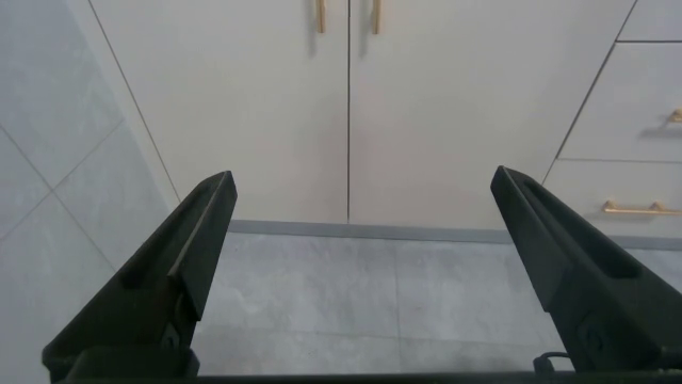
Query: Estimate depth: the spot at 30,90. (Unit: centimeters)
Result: 50.3 cm.
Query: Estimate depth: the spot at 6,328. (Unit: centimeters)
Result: 48.8 cm.
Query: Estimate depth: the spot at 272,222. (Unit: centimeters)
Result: 99.6 cm.
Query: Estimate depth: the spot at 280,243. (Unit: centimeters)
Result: 101.2 cm.
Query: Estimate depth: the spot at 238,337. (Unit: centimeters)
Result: 82.1 cm.
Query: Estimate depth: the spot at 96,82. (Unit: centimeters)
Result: 62.7 cm.
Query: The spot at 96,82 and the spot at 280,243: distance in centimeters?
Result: 58.5 cm.
